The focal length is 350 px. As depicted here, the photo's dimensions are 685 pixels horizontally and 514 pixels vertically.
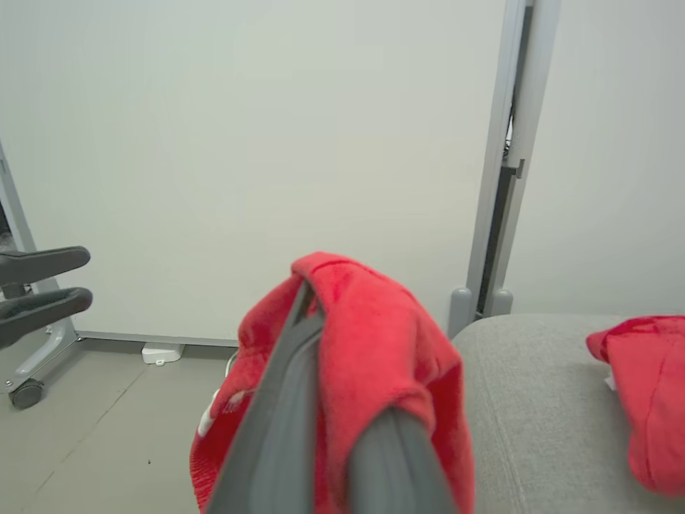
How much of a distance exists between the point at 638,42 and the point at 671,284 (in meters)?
0.460

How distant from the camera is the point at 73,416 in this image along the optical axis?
71.5 centimetres

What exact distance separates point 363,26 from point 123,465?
873 millimetres

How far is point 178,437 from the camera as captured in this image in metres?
0.680

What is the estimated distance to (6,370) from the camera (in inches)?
32.99

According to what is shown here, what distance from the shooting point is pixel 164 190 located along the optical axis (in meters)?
0.689

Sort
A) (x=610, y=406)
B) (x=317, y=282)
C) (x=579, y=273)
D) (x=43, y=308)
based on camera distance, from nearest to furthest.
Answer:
(x=317, y=282), (x=43, y=308), (x=610, y=406), (x=579, y=273)

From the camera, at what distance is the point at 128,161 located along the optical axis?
2.197 feet

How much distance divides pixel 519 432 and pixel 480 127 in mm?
483

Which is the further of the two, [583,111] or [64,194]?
[64,194]

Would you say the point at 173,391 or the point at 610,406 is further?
the point at 173,391

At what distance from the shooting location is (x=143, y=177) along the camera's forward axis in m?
0.681

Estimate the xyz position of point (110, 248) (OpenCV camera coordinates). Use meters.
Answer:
(-0.519, -0.018, 0.756)

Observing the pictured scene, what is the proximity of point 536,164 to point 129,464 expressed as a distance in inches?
36.07

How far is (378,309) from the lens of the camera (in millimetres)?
73

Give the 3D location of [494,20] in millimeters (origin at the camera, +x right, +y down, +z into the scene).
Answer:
(232, -364, 528)

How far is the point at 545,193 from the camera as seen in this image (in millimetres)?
631

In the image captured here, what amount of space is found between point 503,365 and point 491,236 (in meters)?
0.373

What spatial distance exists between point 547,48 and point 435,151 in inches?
8.87

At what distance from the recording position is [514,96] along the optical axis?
582mm

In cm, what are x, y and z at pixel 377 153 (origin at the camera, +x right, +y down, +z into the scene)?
(6.0, -18.6, 62.7)

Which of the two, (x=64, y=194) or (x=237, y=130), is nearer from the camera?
(x=237, y=130)

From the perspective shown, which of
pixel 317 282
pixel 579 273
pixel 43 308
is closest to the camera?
pixel 317 282
